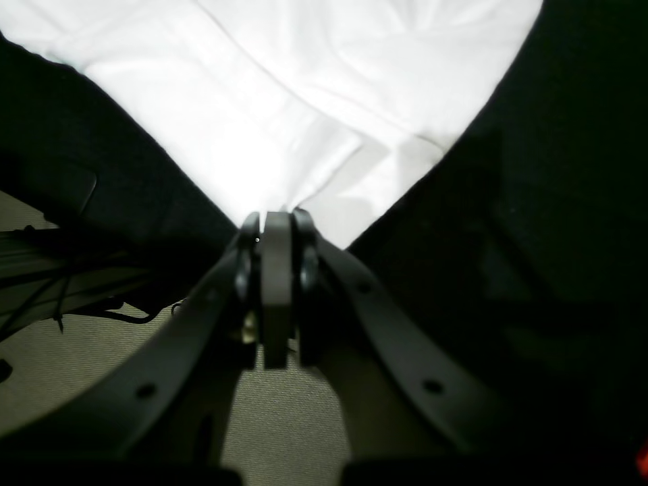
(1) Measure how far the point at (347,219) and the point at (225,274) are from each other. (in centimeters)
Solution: 10.1 cm or so.
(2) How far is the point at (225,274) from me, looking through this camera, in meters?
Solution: Depth: 0.085 m.
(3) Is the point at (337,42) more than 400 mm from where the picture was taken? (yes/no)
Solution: no
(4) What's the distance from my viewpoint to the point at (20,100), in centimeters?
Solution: Close to 21.8 cm.
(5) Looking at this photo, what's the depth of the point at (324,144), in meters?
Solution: Approximately 0.174 m.
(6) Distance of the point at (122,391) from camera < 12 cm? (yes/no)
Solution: yes
